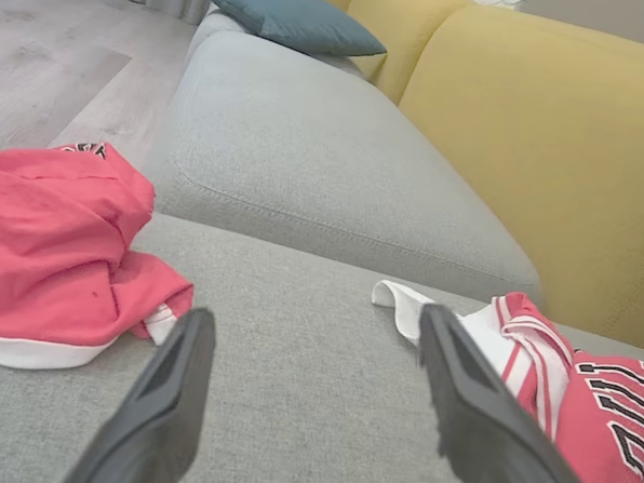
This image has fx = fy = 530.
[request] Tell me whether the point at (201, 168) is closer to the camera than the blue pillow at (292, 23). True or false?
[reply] True.
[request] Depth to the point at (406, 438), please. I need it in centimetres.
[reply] 27.4 centimetres.
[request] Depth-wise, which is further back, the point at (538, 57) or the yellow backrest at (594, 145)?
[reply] The point at (538, 57).
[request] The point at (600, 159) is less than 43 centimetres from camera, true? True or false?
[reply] False.
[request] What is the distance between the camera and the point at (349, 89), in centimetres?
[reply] 128.6 centimetres.
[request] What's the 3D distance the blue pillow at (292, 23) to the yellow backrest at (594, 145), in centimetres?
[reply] 104.6 centimetres.
